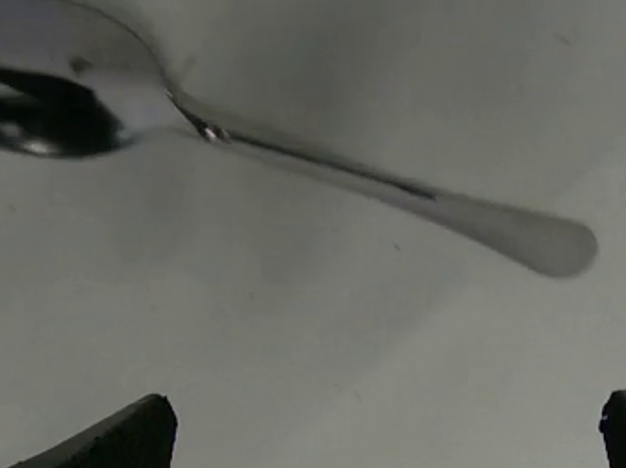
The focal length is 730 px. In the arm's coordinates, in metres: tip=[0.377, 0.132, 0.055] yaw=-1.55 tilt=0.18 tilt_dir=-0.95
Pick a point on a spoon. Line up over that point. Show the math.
Spoon: at (15, 71)
Spot straight below the gripper: (362, 245)
Gap right in the picture ~ -0.062 m
Gap up in the picture ~ 0.056 m
Picture right, in the arm's axes = (cos(yaw), sin(yaw)) = (cos(-1.55), sin(-1.55)) = (0.021, -1.000)
Picture up, in the arm's axes = (-sin(yaw), cos(yaw)) = (1.000, 0.021)
Move = gap right * picture right + gap up * picture up = -0.062 * (0.021, -1.000) + 0.056 * (1.000, 0.021) = (0.055, 0.063) m
New position = tip + move = (0.377, 0.132) + (0.055, 0.063) = (0.432, 0.195) m
Distance to move = sqrt(0.055**2 + 0.063**2) = 0.084 m
Lined up already (within 0.02 m)? 0.084 >= 0.02, so no
